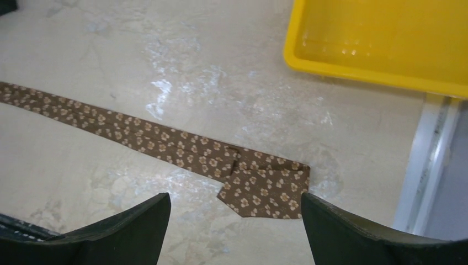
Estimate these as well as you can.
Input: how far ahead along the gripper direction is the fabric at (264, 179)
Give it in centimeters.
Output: 11.6 cm
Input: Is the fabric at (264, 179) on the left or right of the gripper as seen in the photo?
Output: Right
